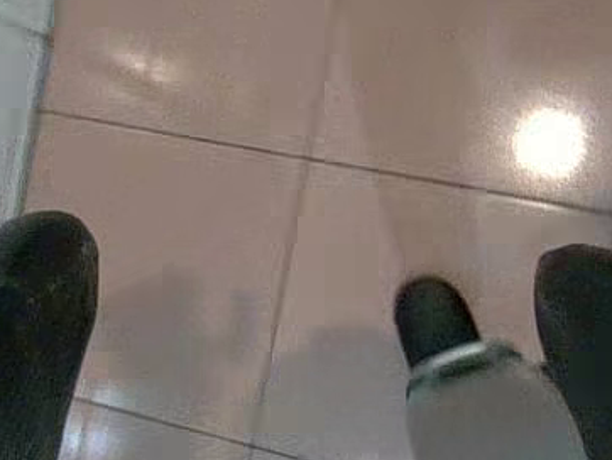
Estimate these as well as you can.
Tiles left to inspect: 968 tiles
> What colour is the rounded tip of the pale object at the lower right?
Black
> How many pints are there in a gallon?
There are eight pints in a gallon.
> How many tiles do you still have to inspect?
I have 968 tiles left to inspect.
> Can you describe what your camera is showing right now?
I'm looking at a shiny, pinkish-beige tiled surface with dark lines between the tiles and a bright light reflected in it. My two dark gripper fingers show at the left and right edges. Near the right one is a pale grey object with a rounded black end.
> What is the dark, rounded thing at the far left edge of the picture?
One of my gripper fingers
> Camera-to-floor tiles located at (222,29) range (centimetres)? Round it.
Around 68 centimeters
